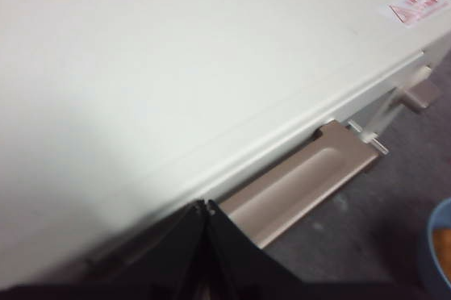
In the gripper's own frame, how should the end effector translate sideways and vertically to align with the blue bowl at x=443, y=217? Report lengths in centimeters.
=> Right by 21 centimeters and down by 11 centimeters
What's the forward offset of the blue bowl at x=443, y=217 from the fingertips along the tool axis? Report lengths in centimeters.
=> 18 centimeters
